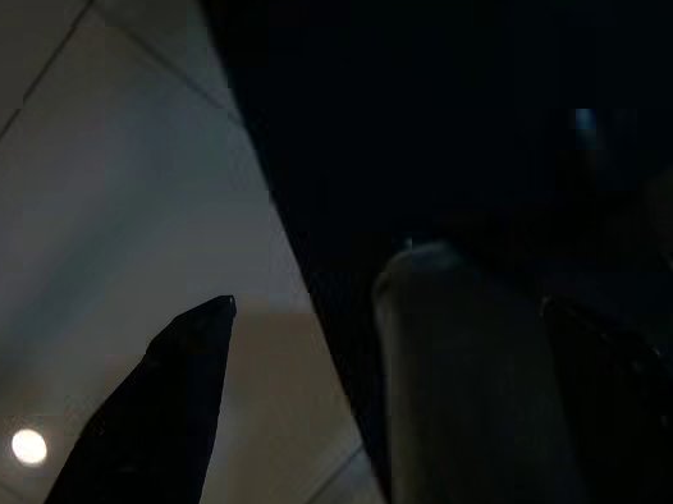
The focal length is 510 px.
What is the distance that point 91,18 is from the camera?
52.2 cm

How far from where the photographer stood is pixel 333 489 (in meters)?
0.63

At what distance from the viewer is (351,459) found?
61.5 cm

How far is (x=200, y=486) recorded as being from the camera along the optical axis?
0.316 feet

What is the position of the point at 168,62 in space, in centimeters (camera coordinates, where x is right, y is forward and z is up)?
(-17.4, 53.1, 19.6)

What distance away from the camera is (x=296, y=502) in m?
0.63

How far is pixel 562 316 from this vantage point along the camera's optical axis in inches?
3.94

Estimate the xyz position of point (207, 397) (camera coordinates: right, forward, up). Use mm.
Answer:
(-24, 96, -27)

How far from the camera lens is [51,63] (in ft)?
1.75

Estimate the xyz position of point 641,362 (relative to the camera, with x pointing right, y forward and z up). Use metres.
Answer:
(0.048, 0.078, -0.017)

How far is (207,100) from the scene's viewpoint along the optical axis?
1.770 ft

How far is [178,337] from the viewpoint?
89 millimetres
